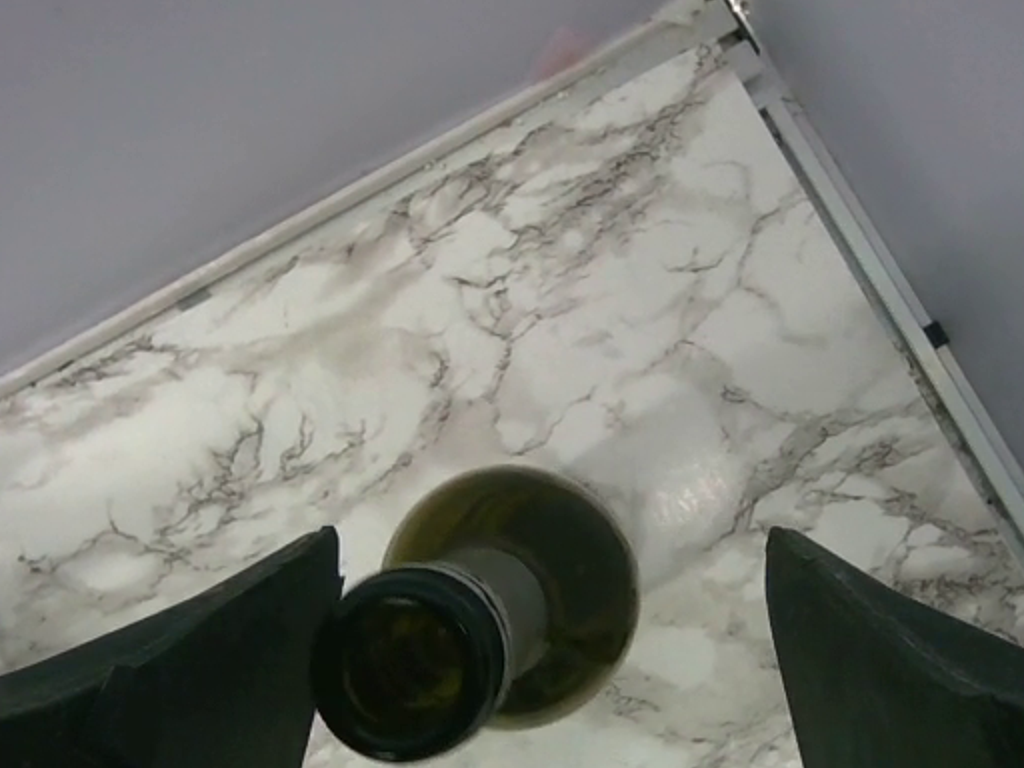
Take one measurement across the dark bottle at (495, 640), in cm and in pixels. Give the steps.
Physical size: about 6.7 cm
Opposite edges: (386, 556), (579, 705)
Apparent size = sqrt((579 - 386)^2 + (705 - 556)^2) = 244 px
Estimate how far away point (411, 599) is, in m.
0.11
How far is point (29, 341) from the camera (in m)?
0.42
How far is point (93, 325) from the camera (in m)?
0.43
